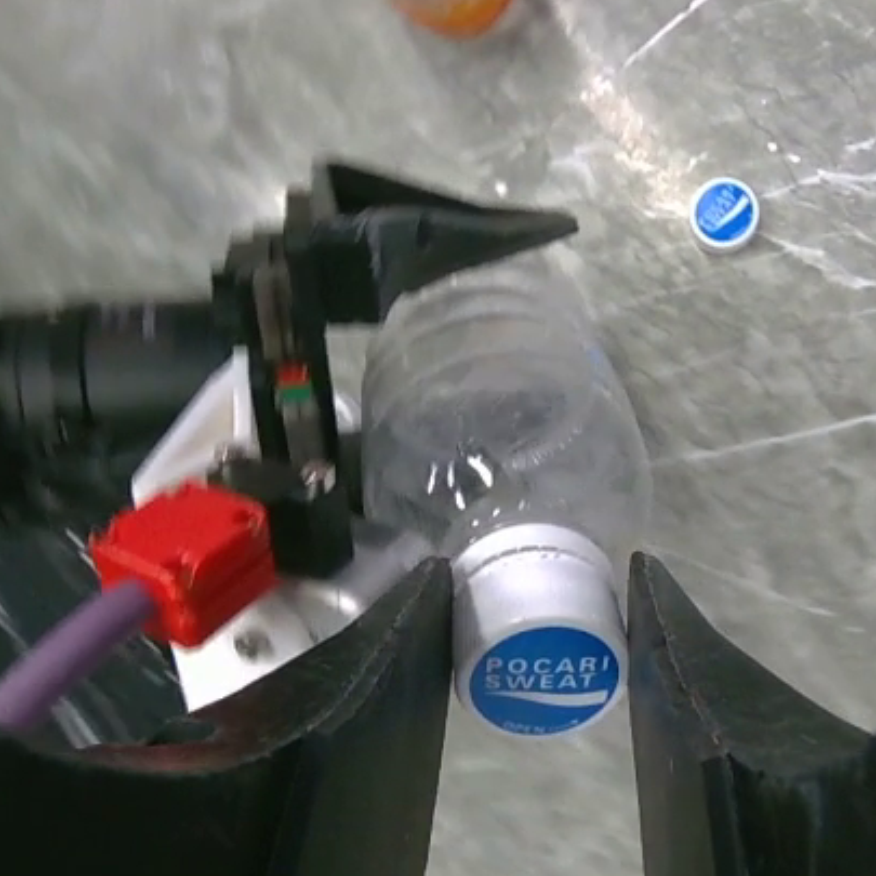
Pick the item nearer the photo's left edge: the white cap @ (535,626) or the blue-and-white bottle cap @ (727,204)?
Answer:
the white cap
Would a gripper starting at the left edge of the image have more or less risk of hitting the blue-and-white bottle cap @ (727,204) than one at the right edge?
Answer:
less
Suppose a sound pulse were emitted from the camera. Which would it hit later, the blue-and-white bottle cap @ (727,204) or the white cap @ (535,626)?
Answer:
the blue-and-white bottle cap
